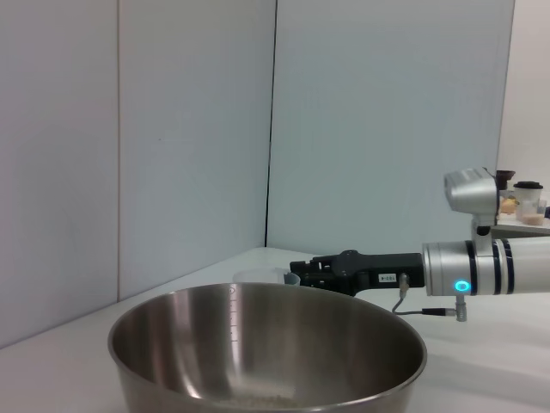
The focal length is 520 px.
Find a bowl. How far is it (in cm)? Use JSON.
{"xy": [267, 345], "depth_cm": 48.1}
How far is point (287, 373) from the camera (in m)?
0.47
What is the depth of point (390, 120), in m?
0.94
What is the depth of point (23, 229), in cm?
53.3
